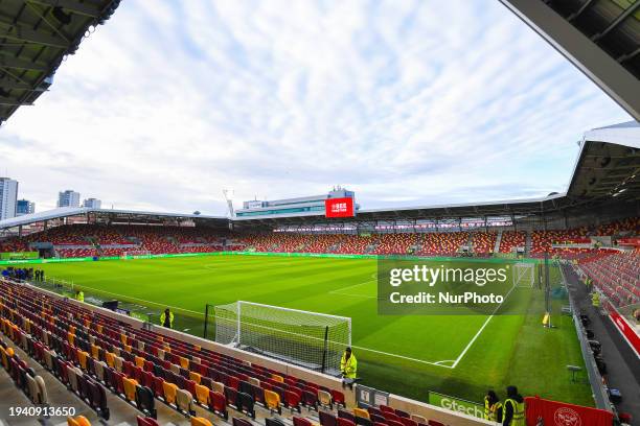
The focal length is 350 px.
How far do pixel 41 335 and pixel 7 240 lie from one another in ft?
188

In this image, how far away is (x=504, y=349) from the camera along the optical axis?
12.4 m

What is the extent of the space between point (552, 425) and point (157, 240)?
6891 cm

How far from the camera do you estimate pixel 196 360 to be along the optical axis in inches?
329

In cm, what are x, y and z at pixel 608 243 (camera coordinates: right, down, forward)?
(3278, 351, 3950)

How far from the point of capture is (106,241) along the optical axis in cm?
5884

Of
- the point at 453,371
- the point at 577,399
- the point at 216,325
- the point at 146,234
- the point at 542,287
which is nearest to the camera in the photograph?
the point at 577,399

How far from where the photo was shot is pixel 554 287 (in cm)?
2320

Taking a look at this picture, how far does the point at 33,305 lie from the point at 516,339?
62.0 ft

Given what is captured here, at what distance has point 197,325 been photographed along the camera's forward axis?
15477mm

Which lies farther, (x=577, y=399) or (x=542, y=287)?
(x=542, y=287)

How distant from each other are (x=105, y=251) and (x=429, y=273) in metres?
50.0

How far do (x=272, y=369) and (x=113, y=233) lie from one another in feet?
211

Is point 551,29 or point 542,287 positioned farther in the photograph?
point 542,287

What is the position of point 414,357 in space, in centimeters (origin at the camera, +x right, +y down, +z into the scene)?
(320, 490, 1174)

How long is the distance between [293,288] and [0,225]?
50901 millimetres

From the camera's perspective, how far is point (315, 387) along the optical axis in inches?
307

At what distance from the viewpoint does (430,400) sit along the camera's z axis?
7.56 metres

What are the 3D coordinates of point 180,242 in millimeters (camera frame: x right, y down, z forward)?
(-27674, 5908, 68812)

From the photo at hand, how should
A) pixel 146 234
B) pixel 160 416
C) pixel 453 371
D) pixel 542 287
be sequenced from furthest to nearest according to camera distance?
pixel 146 234, pixel 542 287, pixel 453 371, pixel 160 416

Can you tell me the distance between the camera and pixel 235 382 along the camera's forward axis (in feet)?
23.4

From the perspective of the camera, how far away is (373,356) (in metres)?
11.9

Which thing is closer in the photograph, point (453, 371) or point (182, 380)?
point (182, 380)
